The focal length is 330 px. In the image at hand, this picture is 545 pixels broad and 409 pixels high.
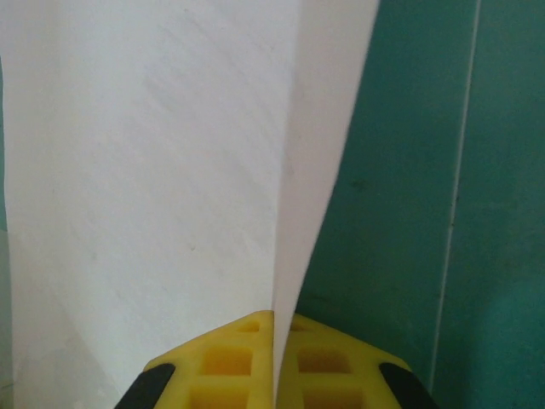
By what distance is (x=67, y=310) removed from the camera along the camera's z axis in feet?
0.501

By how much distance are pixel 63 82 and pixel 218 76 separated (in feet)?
0.281

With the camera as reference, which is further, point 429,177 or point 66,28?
point 66,28

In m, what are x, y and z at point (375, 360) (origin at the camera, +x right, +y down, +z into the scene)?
(0.019, 0.031, 0.064)

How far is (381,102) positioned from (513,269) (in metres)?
0.045

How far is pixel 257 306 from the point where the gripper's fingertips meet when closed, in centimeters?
0.8

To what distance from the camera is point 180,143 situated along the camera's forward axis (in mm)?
107

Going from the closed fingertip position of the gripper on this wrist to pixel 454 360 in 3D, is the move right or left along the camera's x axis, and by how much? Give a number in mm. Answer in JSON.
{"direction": "right", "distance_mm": 39}

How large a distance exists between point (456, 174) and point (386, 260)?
0.024 meters

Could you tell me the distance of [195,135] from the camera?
0.103m

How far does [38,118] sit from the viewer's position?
0.152 m

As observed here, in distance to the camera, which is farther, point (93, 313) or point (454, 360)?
point (93, 313)

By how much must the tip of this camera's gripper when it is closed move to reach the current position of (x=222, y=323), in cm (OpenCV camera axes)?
(-1.7, 0.3, 1.1)

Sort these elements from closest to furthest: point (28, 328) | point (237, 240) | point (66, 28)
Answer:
point (237, 240) → point (66, 28) → point (28, 328)

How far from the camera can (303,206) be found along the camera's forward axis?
87mm

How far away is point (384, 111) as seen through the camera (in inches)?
2.98

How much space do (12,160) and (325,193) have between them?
16.9 centimetres

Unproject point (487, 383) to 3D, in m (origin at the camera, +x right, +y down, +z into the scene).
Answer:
(0.045, 0.039, 0.071)

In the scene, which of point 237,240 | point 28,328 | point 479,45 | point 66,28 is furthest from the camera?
point 28,328

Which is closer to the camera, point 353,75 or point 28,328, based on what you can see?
point 353,75

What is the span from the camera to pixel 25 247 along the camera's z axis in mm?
168

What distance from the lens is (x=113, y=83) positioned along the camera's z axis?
0.123 metres

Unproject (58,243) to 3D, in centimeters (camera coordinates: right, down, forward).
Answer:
(-10.0, 1.9, 15.1)

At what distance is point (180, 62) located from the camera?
0.104 m

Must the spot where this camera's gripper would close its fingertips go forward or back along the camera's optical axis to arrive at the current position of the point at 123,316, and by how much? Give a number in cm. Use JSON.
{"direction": "forward", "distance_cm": 3.8}

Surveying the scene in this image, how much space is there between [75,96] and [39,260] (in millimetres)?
84
